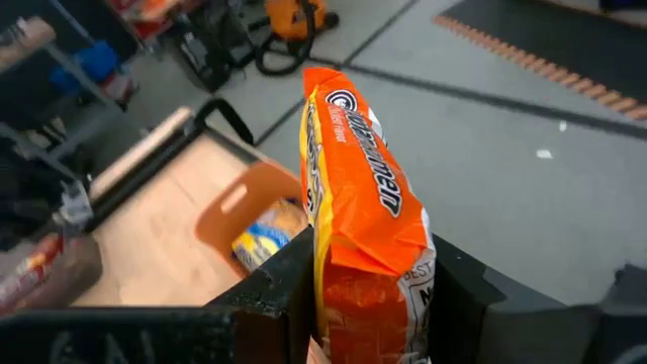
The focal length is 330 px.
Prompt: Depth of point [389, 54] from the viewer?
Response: 6.9 feet

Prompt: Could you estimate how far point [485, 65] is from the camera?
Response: 5.6 feet

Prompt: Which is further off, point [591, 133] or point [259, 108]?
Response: Point [259, 108]

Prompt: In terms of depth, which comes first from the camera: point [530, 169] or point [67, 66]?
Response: Point [530, 169]

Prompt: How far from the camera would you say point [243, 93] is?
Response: 8.3 feet

